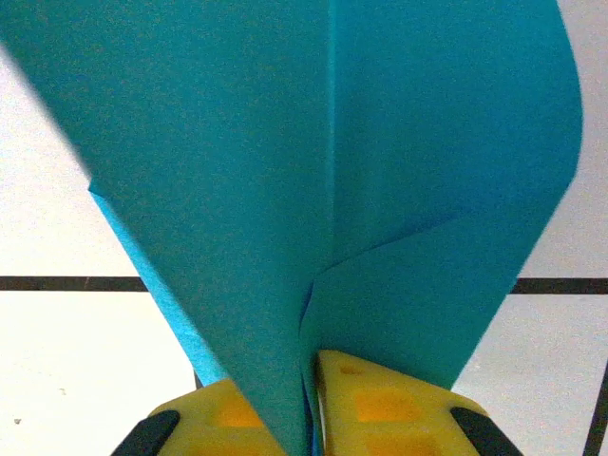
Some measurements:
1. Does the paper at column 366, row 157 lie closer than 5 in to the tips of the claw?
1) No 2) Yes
2
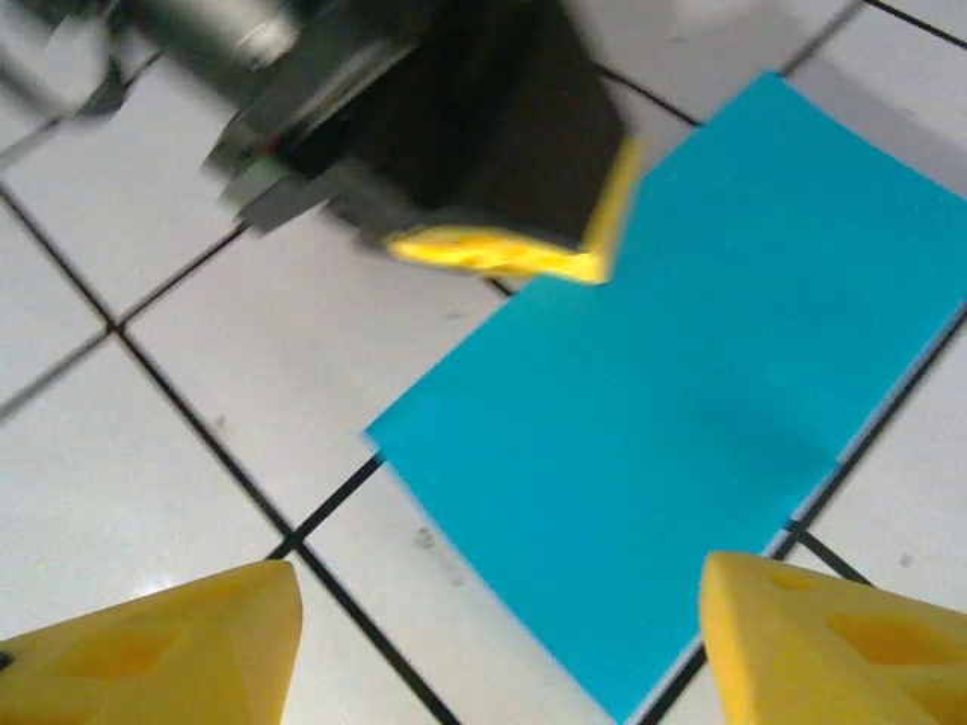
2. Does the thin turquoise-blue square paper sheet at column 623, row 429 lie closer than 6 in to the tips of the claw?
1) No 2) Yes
2
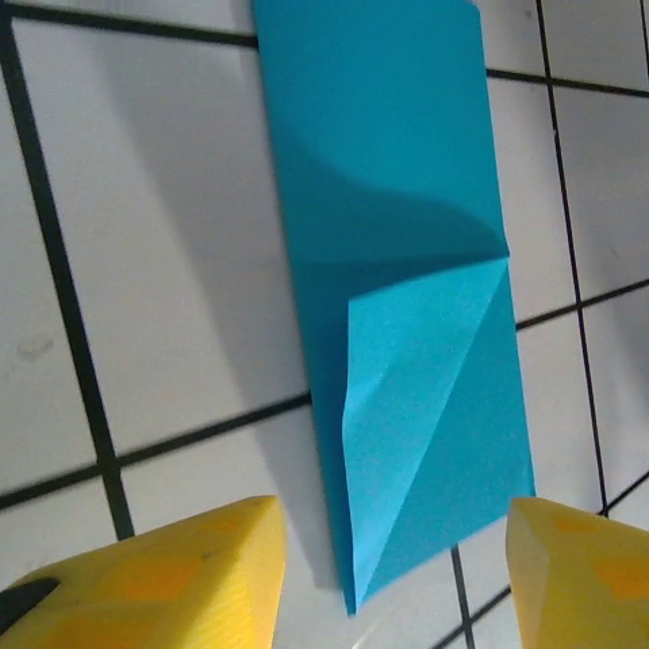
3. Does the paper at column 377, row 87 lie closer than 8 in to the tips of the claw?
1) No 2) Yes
2
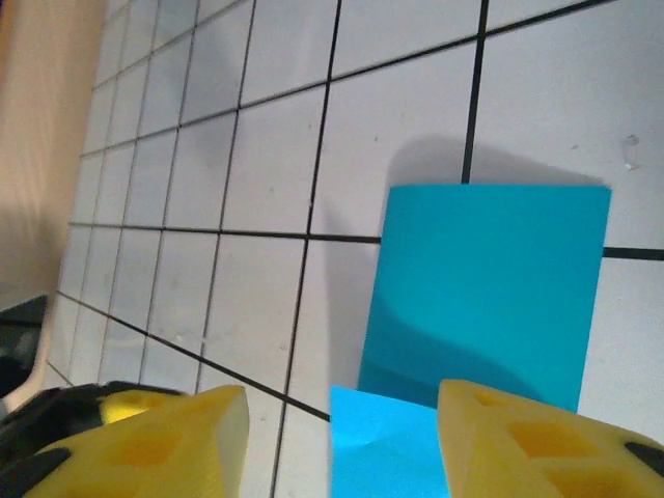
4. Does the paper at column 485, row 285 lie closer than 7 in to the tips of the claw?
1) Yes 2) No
1
